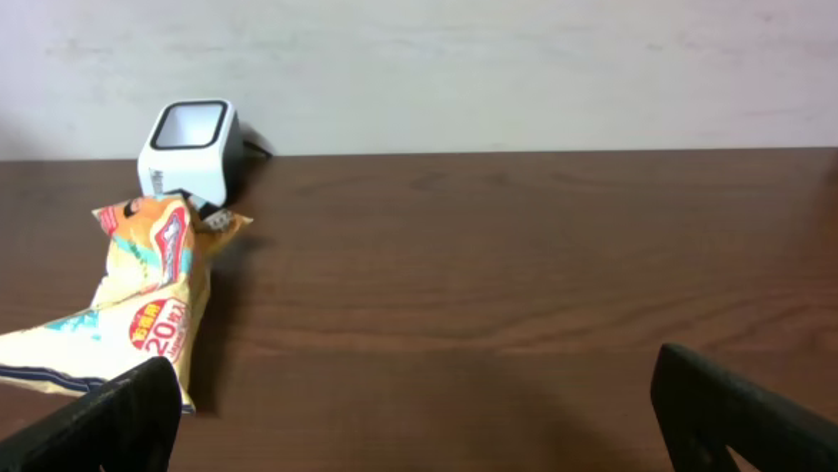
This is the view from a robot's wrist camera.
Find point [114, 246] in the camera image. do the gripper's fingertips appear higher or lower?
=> Lower
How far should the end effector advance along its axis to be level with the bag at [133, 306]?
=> 16.0 centimeters
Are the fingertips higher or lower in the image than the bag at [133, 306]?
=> Lower
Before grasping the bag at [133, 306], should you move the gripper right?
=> No
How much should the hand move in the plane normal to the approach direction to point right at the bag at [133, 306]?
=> 16.6 centimeters to the left, 8.9 centimeters down
